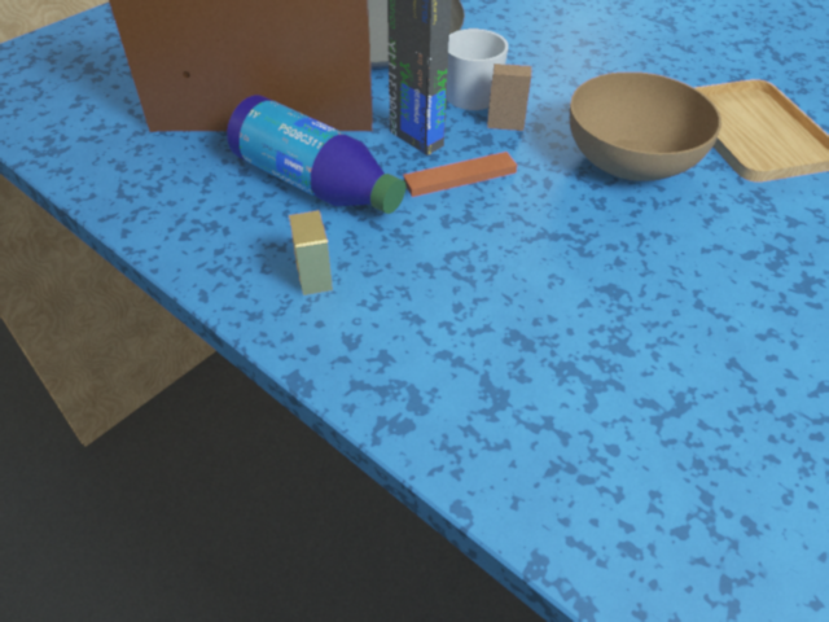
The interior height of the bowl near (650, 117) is 5.1 centimetres.
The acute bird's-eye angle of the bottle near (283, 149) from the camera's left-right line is 36 deg.
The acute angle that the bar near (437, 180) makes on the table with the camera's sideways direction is 21 deg.
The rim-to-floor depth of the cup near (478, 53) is 5.1 centimetres.
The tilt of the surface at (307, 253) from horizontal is 90 deg.
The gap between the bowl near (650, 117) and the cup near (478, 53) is 8.3 centimetres.
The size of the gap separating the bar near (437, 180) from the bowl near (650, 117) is 5.3 centimetres.
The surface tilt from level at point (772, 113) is 0 deg.
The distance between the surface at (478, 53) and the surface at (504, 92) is 9.1 centimetres.
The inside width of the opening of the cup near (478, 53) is 5.7 centimetres.
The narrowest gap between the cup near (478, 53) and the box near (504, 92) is 1.3 centimetres.
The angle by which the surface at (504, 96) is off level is 90 deg.
